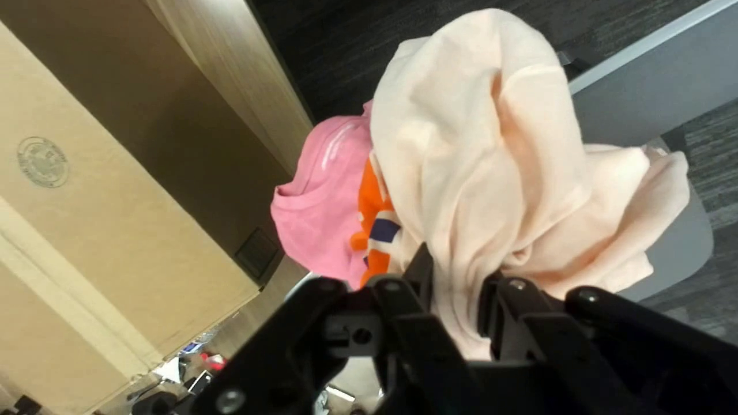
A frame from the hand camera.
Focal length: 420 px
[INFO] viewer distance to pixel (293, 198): 341 mm
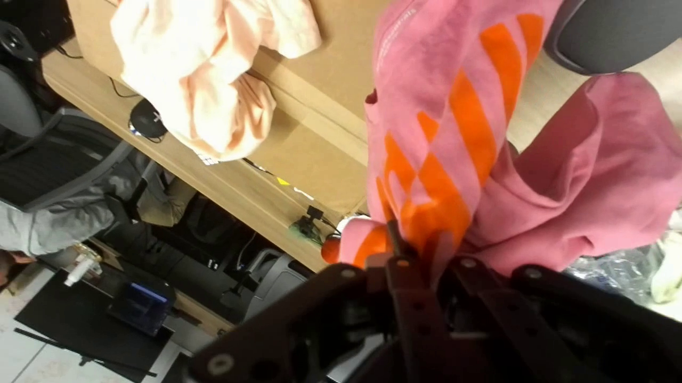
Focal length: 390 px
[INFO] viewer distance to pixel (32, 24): 780 mm
